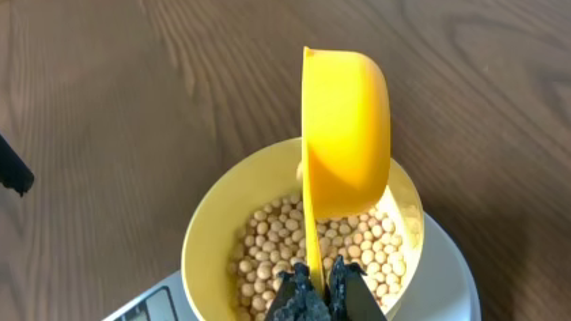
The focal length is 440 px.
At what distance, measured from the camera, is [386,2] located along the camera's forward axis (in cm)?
45.7

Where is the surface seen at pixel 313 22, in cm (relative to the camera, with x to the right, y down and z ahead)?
(3.1, -14.8, 47.0)

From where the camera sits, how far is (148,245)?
341 millimetres

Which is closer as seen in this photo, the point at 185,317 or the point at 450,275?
the point at 450,275

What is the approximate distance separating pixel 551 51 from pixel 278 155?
0.260m

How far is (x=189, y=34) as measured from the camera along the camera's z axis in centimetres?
52.7

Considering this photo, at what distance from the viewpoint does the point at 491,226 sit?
27.1 centimetres

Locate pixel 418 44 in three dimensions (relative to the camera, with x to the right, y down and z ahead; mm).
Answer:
(124, -108, 401)

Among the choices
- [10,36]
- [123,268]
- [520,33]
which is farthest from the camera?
[10,36]

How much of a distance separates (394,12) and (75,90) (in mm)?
366

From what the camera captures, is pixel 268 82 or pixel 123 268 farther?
pixel 268 82

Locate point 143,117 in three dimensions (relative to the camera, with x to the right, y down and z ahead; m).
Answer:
(-0.140, -0.043, 0.446)

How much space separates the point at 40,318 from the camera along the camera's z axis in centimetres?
32.6

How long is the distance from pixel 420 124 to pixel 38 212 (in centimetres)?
33.6

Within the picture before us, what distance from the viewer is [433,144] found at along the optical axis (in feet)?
1.061

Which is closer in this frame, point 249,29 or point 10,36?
point 249,29

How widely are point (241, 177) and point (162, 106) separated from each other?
231 mm

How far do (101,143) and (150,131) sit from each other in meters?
0.052

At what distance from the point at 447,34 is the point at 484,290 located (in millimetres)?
245

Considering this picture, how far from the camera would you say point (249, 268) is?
0.240m

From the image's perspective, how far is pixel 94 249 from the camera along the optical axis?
1.159 feet

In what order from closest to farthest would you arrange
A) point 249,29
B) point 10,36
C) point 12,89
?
point 249,29 → point 12,89 → point 10,36

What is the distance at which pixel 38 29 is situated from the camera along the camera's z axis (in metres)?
0.657
